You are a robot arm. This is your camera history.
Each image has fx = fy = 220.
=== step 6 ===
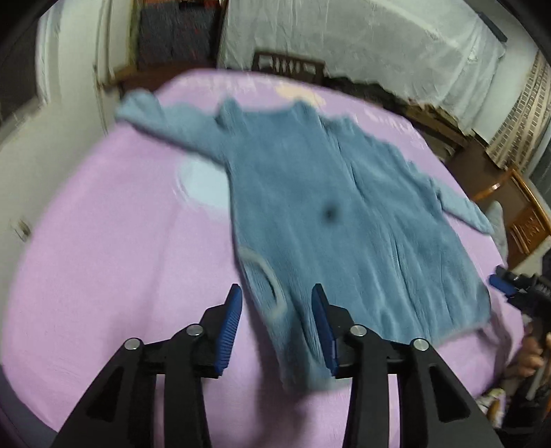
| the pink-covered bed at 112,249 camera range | 0.169 m |
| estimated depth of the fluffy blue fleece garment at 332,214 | 0.237 m |
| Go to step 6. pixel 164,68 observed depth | 0.941 m |
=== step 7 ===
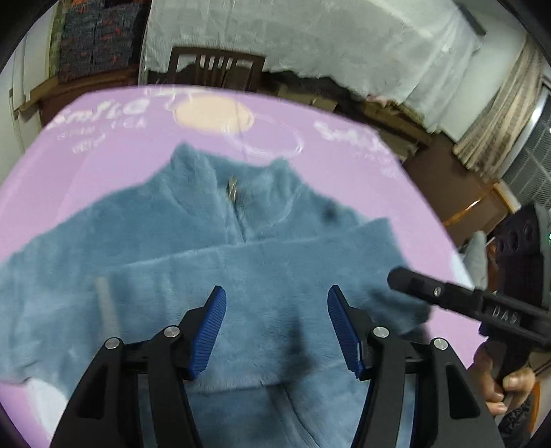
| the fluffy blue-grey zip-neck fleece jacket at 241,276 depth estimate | 0.165 m |
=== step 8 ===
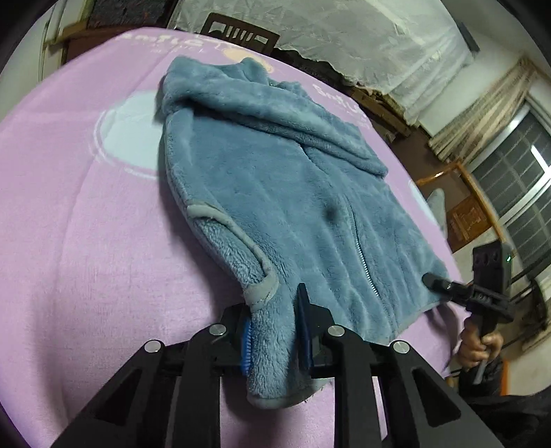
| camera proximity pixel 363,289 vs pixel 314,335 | pixel 314,335 |
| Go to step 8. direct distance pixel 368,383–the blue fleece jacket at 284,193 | 0.147 m |
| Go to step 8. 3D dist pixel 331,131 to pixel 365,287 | 0.208 m |
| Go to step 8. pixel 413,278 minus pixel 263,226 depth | 0.063 m |
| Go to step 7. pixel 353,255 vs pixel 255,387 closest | pixel 255,387 |
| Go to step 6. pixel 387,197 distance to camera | 0.286 m |
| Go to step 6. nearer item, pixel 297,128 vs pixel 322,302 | pixel 322,302 |
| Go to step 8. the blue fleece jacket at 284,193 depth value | 0.174 m |
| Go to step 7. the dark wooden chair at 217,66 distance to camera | 0.695 m |
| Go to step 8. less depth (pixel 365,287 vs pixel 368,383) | pixel 368,383 |
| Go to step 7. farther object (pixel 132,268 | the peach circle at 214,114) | the peach circle at 214,114 |
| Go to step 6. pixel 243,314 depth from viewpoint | 0.161 m |
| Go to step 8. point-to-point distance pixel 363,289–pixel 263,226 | 0.093 m |
